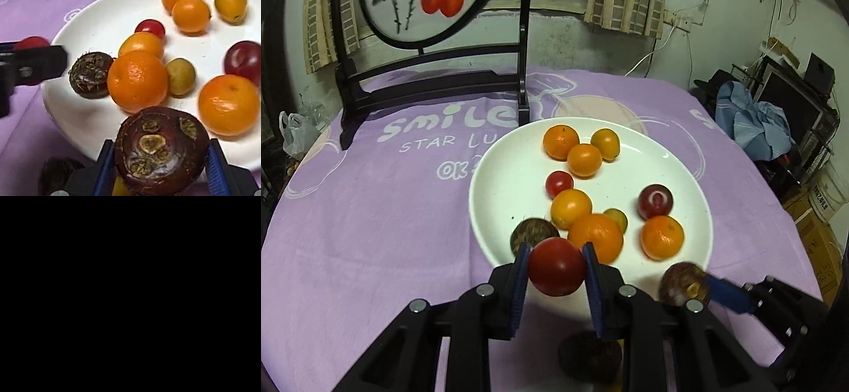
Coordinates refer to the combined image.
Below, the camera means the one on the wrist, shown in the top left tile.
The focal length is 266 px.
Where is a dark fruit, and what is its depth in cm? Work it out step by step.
Location: (91, 74)
Opposite edges: (86, 98), (92, 52)
Size in the image = sqrt((92 - 86)**2 + (98 - 52)**2) = 46 px
Actual size ~ 4.0 cm
Distance = focal length * actual size / size in the image = 266 * 4.0 / 46 = 23.1 cm
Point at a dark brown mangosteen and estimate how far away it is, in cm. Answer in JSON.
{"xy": [160, 150], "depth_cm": 10.6}
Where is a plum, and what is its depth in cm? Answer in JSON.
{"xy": [247, 62], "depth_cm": 18.4}
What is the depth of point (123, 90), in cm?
18.2
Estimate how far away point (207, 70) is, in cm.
23.2
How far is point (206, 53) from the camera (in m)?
0.248
